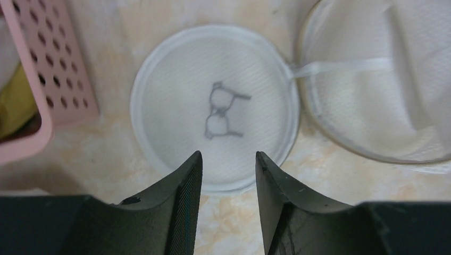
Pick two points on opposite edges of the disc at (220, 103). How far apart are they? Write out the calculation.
Physical size ≈ 16.3 cm
Edge pixels: (151, 162), (279, 54)
Size in pixels = √((279 − 151)² + (162 − 54)²) = 167 px
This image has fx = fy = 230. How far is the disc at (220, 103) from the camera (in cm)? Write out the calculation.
Depth = focal length × physical size ÷ size in pixels = 230 × 16.3 ÷ 167 = 22.4 cm
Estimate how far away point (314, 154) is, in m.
0.236
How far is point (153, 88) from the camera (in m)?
0.217
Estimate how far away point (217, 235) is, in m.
0.237
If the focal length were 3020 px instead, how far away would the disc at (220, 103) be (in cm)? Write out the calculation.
Depth = focal length × physical size ÷ size in pixels = 3020 × 16.3 ÷ 167 = 294.8 cm
